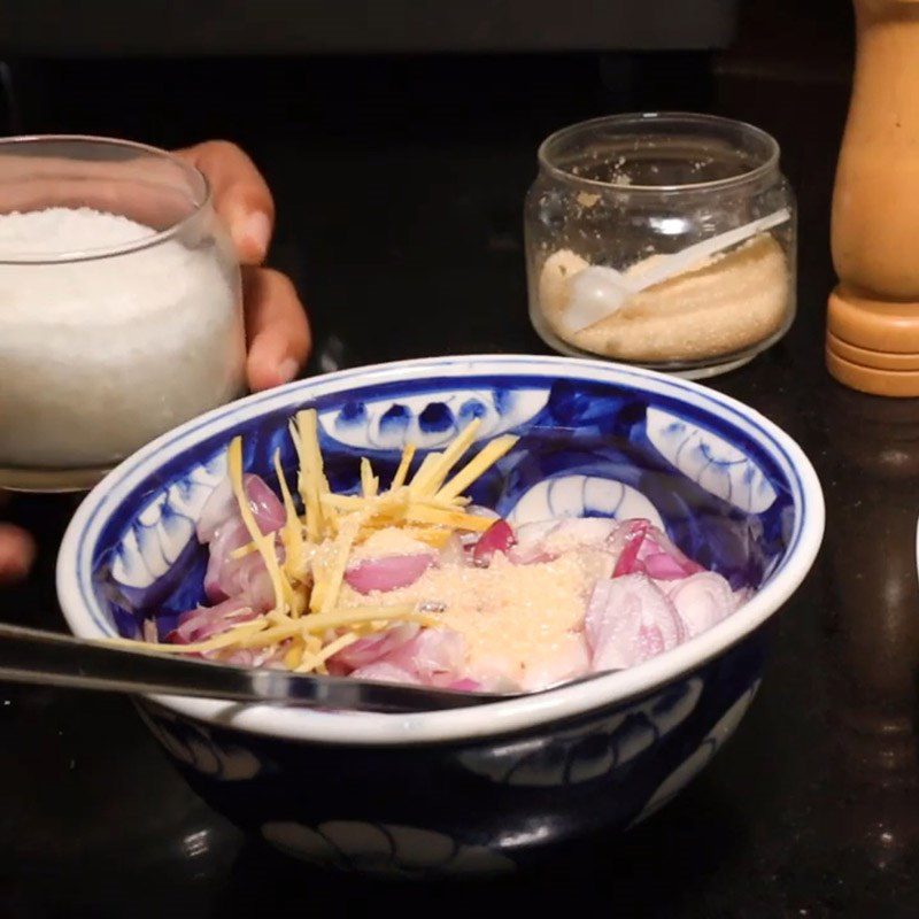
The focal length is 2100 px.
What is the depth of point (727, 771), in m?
0.495
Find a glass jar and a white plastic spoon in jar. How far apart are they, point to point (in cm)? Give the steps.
Glass jar: pixel (651, 237), depth ~ 67.8 cm
White plastic spoon in jar: pixel (663, 268), depth ~ 67.0 cm
Offset in the image plane ~ 1.1 cm
Depth offset = 67.8 - 67.0 = 0.8 cm
Straight-line distance = sqrt(offset in the image plane**2 + depth offset**2) = sqrt(1.1**2 + 0.8**2) = 1.4 cm
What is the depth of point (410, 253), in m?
0.820
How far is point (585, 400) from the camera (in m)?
0.531
